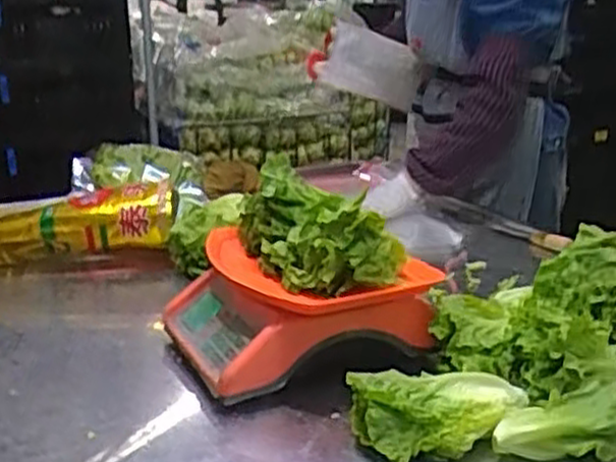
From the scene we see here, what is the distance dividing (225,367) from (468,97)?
2.634ft

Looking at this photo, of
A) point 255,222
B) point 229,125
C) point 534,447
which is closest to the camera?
point 534,447

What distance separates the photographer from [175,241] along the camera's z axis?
1.314 metres

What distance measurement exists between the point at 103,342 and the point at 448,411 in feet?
1.708

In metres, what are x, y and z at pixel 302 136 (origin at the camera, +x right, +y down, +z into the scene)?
(-0.016, -0.306, 2.619)

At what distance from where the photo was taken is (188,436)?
2.816 ft

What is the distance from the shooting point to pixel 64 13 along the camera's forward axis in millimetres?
2328

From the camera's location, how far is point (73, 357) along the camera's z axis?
1.058m

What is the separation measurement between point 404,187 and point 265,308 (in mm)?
727

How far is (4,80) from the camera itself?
236.2cm

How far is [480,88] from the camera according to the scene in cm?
143.8

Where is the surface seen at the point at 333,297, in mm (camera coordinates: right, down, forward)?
(28, 73, 884)

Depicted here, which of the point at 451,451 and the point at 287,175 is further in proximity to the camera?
the point at 287,175

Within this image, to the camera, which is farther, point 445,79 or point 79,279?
point 445,79

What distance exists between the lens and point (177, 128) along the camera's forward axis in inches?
96.02

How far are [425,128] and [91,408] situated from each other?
0.995 m

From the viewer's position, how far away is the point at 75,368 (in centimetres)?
102.2

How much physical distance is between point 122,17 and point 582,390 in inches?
71.99

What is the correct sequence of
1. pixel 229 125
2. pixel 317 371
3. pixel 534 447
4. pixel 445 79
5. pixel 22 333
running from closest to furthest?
pixel 534 447 < pixel 317 371 < pixel 22 333 < pixel 445 79 < pixel 229 125

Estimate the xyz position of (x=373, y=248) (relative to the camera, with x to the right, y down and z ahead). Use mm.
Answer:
(73, 20, 905)

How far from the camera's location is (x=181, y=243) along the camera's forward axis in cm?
130.7

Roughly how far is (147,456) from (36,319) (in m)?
0.479

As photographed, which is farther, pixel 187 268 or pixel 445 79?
pixel 445 79
